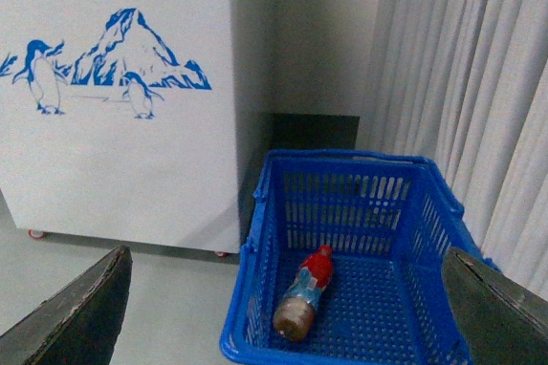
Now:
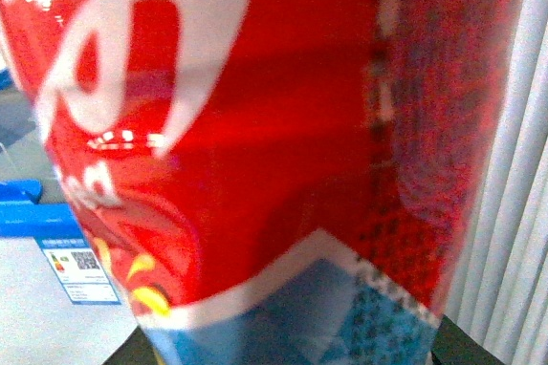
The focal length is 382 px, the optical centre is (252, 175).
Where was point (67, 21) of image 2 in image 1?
out of view
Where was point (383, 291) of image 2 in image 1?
moved
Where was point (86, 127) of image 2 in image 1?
out of view
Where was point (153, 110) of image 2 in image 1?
out of view
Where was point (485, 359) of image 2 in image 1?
on the gripper
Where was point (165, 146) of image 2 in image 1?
out of view
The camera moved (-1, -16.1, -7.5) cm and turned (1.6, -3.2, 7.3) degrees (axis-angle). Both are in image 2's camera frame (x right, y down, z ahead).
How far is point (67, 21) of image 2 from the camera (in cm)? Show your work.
Match in image 1: out of view, so can't triangulate
Estimated depth ≈ 5.2 cm
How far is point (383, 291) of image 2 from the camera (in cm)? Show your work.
Match in image 1: it moved, so can't triangulate
Estimated depth ≈ 6.5 cm
